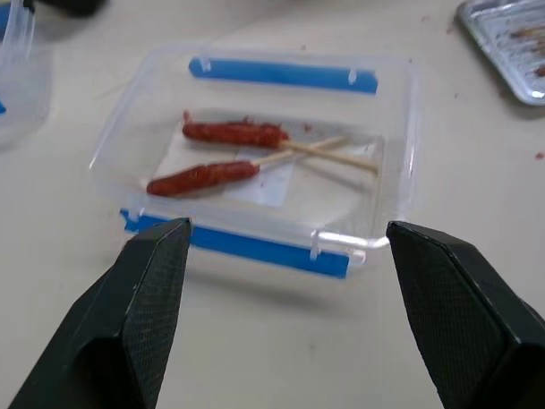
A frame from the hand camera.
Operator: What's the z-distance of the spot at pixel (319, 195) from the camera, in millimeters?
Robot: The spot at pixel (319, 195) sits 258 mm from the camera.
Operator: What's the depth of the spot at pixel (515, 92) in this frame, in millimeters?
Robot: The spot at pixel (515, 92) sits 273 mm from the camera.
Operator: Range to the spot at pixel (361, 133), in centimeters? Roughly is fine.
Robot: The depth of the spot at pixel (361, 133) is 27 cm.
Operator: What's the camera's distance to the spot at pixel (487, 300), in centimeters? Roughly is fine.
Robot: The spot at pixel (487, 300) has a depth from the camera of 6 cm.
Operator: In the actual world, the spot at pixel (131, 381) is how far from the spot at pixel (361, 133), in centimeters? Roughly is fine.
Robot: A straight line from the spot at pixel (131, 381) to the spot at pixel (361, 133) would be 25 cm long.
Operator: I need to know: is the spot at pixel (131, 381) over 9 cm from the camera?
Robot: no
